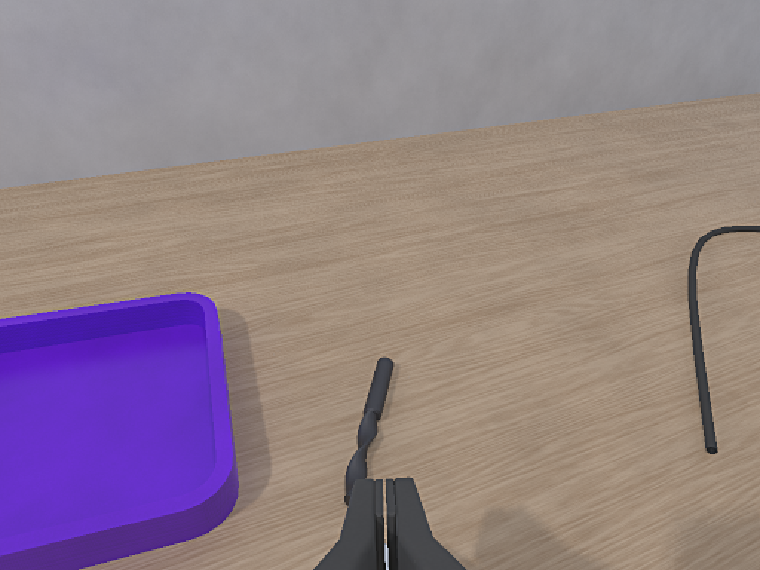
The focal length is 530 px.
### distance gripper fingertips→the drill bit in cm? A rough figure will do. Format: JSON
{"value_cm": 12}

### The tray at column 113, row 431, relative to the gripper: left side or right side? Format: JSON
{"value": "left"}

### Is the tray beyond where the jaws end up after a 20 cm advance along their pointing direction? Format: JSON
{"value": false}

### In the end effector's frame, what displacement reaches the spot at column 112, row 12 in cm? A rough figure will do. Format: JSON Positive means right and down and forward.
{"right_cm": -20, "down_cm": -26, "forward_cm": 27}

### Guess how far the spot at column 55, row 224 is from the lens. Answer in cm. A rough figure will do. Format: JSON
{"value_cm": 40}

### Which way and how far, horizontally and vertically, to line the fingers up with the spot at column 55, row 224 in cm? A rough figure will do. Format: JSON Positive means right and down.
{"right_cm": -24, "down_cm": -10}

